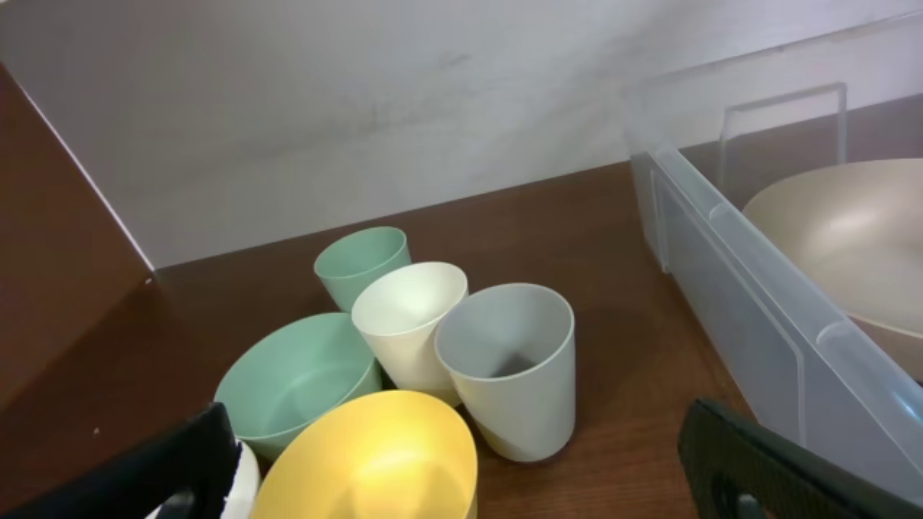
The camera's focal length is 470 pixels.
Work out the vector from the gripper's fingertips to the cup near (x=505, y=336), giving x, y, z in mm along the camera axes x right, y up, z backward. (27, -14, -198)
